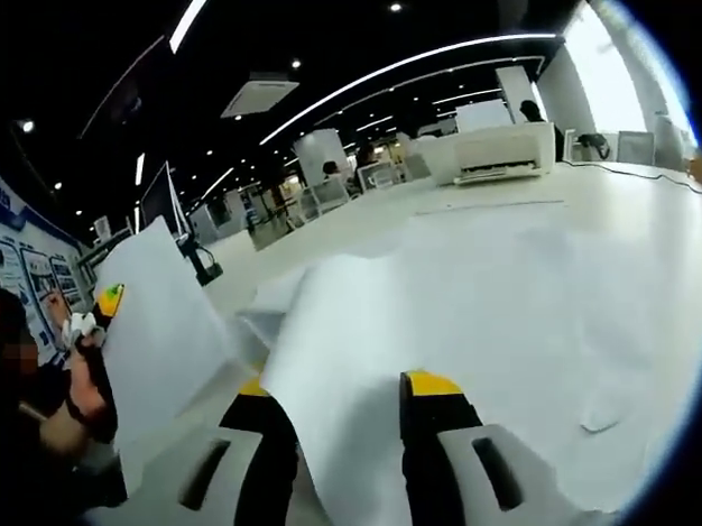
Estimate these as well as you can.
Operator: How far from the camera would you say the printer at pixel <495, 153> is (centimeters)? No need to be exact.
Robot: Depth: 52 cm.
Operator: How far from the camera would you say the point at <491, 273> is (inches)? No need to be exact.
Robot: The point at <491, 273> sits about 7 in away.
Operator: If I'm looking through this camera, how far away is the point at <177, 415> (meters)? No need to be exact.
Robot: Roughly 0.12 m from the viewpoint.
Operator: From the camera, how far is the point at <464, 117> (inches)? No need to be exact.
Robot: Somewhere near 28 in.
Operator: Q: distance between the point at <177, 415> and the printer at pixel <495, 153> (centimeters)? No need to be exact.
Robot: They're about 81 cm apart.
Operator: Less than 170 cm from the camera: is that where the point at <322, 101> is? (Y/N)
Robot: N
